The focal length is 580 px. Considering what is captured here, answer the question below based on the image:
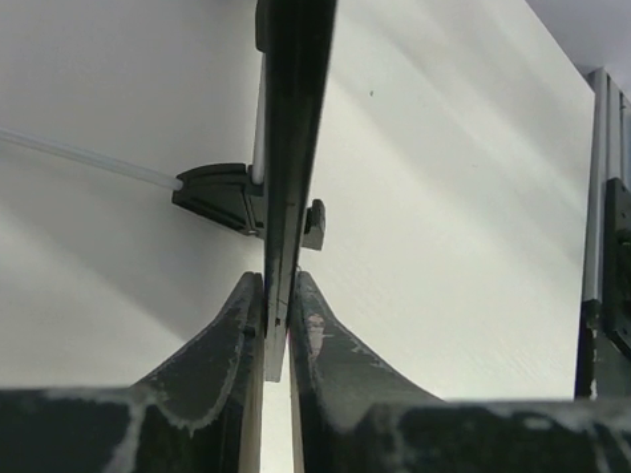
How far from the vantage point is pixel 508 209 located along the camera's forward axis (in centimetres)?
43.6

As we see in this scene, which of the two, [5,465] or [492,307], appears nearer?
[5,465]

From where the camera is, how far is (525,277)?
1.378 ft

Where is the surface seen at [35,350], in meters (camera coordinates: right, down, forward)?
(-0.093, 0.038, 0.187)

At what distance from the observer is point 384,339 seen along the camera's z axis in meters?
0.30

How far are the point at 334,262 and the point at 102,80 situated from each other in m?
0.14

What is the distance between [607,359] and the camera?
45.5cm

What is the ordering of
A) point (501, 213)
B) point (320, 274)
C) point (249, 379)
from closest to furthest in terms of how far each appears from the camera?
point (249, 379) < point (320, 274) < point (501, 213)

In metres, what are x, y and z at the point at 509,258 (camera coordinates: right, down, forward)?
(0.136, 0.015, 0.414)

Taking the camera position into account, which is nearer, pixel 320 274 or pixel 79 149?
pixel 79 149

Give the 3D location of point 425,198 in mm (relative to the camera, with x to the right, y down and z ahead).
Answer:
(69, -24, 368)

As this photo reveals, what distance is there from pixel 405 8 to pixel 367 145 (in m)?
0.15

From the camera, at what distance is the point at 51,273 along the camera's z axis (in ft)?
0.65

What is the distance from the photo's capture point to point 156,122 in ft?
0.81

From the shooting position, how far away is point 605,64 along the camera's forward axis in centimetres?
72.3

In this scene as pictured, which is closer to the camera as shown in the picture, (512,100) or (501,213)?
(501,213)

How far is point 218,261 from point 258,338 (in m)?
0.15

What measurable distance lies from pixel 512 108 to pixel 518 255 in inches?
5.91

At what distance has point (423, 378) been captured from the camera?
1.021 ft

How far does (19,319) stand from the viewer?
186 millimetres

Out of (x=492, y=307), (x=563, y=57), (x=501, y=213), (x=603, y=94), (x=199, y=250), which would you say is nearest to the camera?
(x=199, y=250)

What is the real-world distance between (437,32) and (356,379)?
42.9 cm

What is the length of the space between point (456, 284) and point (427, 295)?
3.2 cm
